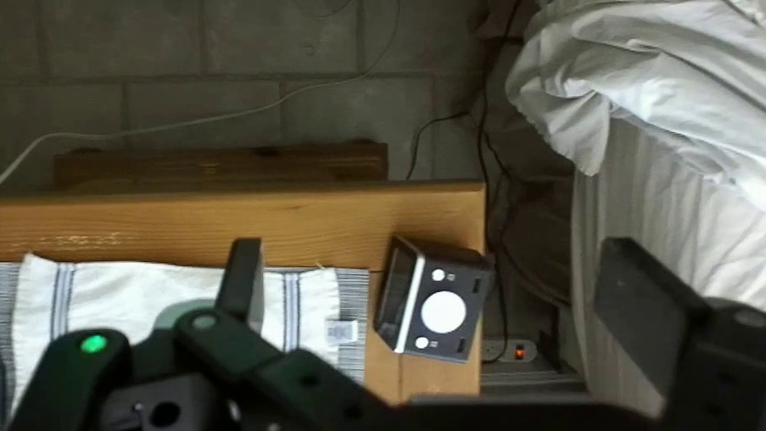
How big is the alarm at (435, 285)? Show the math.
Real span ≈ 10.5 cm
Edges: (421, 355), (444, 243)
Span in the image = √((444 - 421)² + (355 - 243)²) = 114 px
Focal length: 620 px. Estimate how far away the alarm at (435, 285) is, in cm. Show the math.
Depth = focal length · real span / span in the image = 620 · 10.5 / 114 = 57.1 cm
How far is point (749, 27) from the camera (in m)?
0.60
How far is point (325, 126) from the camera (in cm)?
128.1
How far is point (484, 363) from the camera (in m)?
1.23
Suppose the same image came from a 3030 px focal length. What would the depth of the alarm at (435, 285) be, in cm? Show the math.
Depth = focal length · real span / span in the image = 3030 · 10.5 / 114 = 279.1 cm
